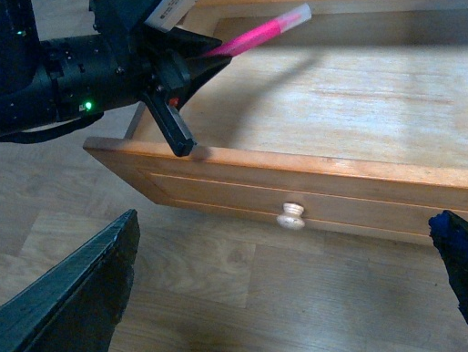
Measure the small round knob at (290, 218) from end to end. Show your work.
Physical span ≈ 2.2 cm
Endpoints: (290, 202), (290, 229)
Span in the image = 229 - 202 = 27 px
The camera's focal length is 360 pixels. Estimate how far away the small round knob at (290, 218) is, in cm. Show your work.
Distance = focal length * physical span / span in the image = 360 * 2.2 / 27 = 29.3 cm
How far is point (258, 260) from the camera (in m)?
0.639
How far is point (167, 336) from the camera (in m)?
0.615
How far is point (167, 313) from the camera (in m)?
0.636
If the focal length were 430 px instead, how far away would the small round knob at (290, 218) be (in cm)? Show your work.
Distance = focal length * physical span / span in the image = 430 * 2.2 / 27 = 35.0 cm
